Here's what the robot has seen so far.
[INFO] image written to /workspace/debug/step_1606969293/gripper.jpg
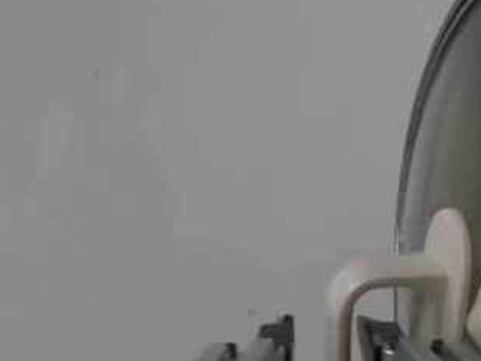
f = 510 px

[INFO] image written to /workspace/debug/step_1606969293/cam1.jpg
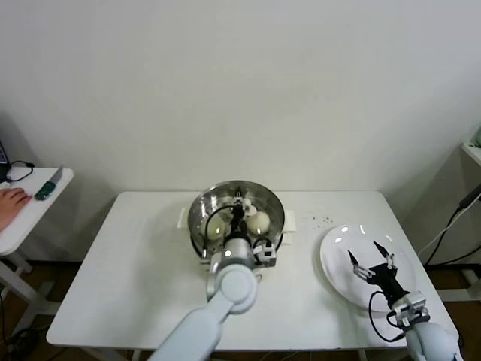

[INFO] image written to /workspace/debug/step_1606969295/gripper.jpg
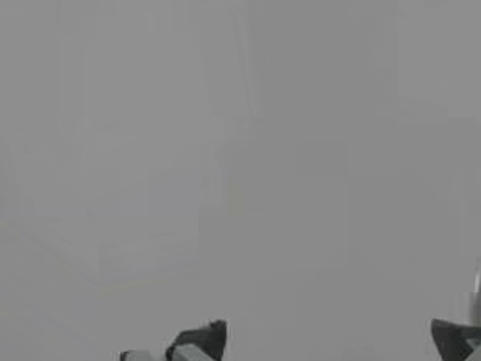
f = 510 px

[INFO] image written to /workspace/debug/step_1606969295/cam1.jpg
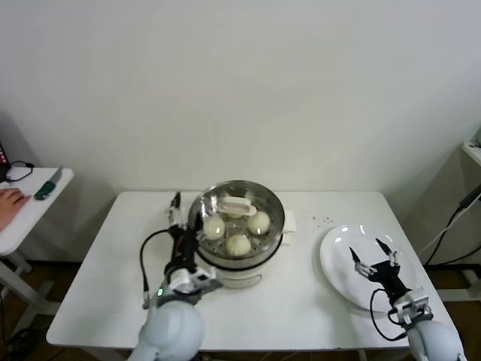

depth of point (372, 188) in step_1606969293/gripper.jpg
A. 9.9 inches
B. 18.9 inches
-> B.
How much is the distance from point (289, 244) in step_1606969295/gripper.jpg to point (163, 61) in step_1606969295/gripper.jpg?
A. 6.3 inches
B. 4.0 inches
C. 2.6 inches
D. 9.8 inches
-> D.
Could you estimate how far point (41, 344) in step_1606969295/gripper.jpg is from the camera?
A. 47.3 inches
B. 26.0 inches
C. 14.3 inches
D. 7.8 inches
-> B.
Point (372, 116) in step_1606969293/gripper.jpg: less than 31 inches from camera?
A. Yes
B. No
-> A.
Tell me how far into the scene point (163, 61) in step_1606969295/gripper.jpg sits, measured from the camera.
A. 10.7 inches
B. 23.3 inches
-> B.
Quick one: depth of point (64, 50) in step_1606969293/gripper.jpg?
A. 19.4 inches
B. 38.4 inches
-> A.
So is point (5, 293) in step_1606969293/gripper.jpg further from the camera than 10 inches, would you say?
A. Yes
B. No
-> A.
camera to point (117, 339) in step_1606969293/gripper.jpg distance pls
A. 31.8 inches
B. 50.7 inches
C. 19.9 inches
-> C.
